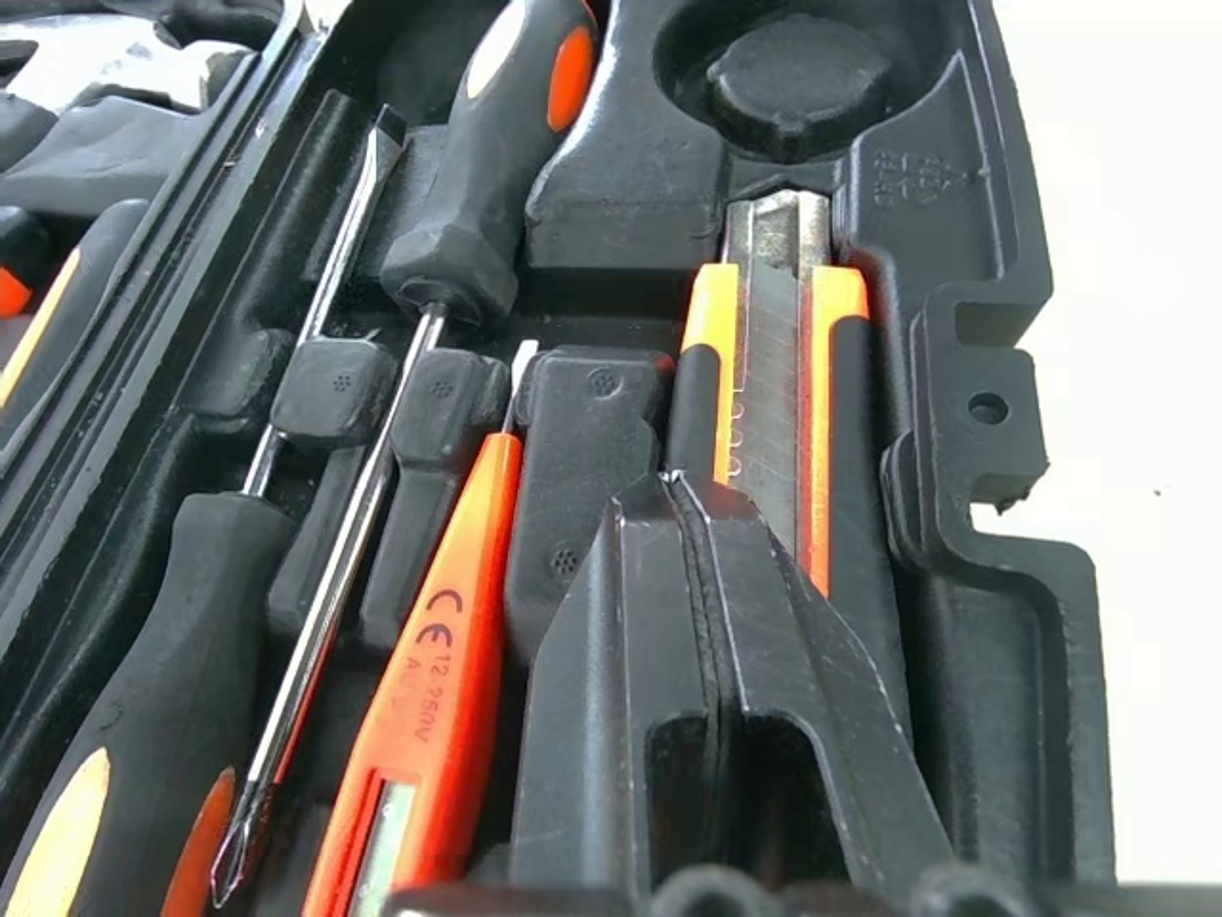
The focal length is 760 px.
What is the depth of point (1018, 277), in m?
0.107
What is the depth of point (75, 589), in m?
0.112
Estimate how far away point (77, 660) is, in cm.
10.8
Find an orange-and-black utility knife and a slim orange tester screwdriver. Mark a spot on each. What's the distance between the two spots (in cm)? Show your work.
Orange-and-black utility knife: pixel (774, 365), depth ≈ 11.6 cm
Slim orange tester screwdriver: pixel (449, 652), depth ≈ 10.0 cm
Gap in the image plane ≈ 6.1 cm
Depth gap = 11.6 - 10.0 = 1.6 cm
Distance = sqrt(gap in the image plane^2 + depth gap^2) = sqrt(6.1^2 + 1.6^2) = 6.3 cm
